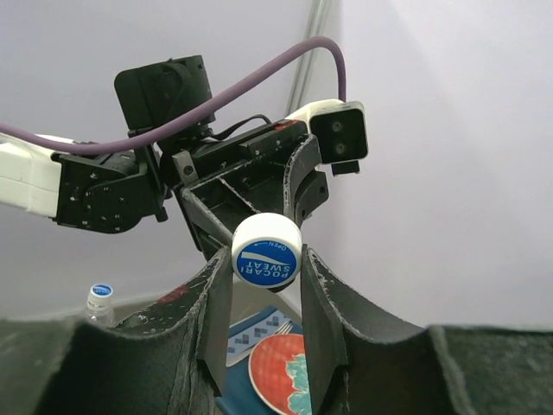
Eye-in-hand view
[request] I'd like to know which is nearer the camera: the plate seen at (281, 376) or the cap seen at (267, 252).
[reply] The cap.
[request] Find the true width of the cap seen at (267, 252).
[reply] 2.8 centimetres.
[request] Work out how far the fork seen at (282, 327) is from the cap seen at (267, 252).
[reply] 74.2 centimetres.
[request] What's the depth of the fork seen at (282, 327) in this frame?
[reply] 82.4 centimetres.
